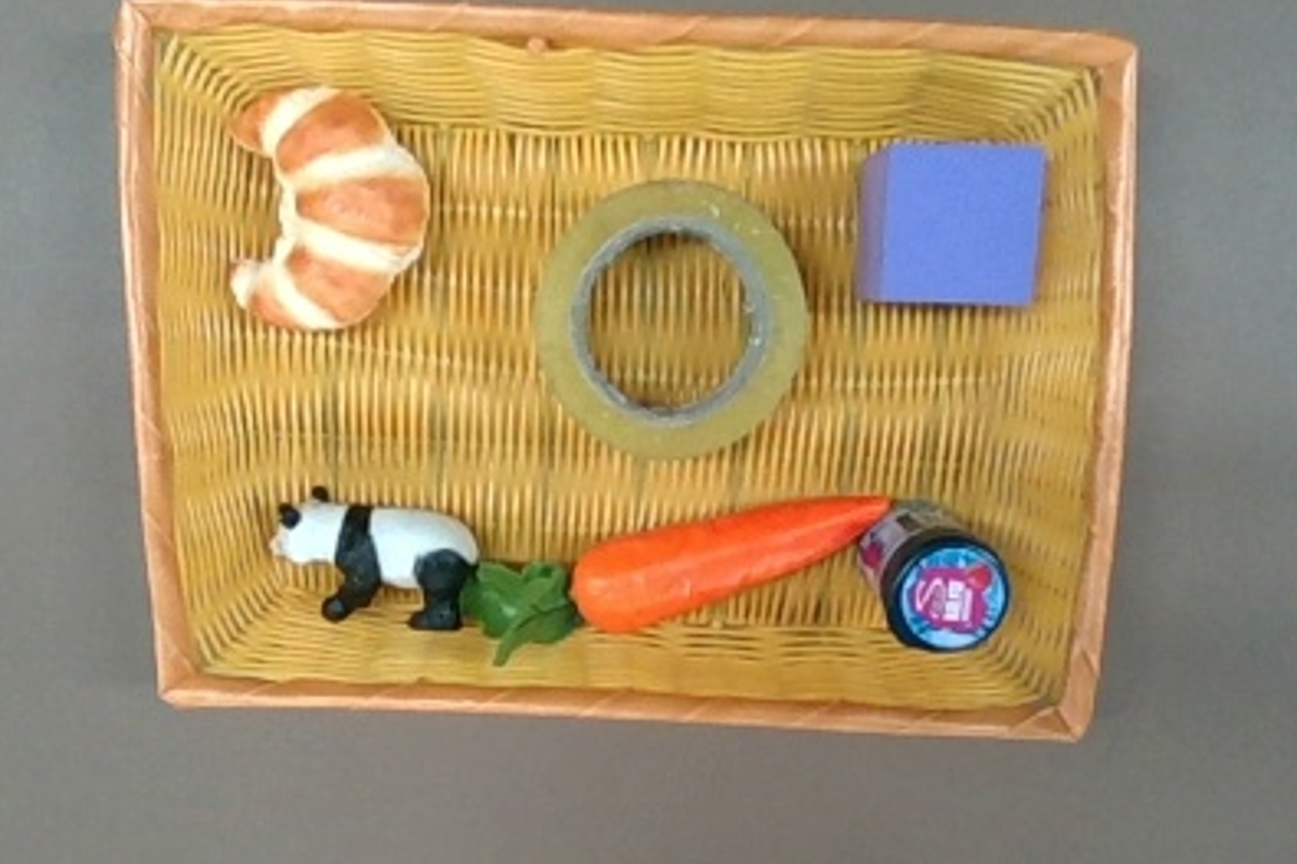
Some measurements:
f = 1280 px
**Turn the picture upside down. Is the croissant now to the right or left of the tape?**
Right

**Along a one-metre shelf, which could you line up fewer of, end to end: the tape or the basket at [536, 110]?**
The basket

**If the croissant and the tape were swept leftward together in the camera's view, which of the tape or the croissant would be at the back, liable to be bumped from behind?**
The tape

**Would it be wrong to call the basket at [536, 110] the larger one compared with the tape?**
No

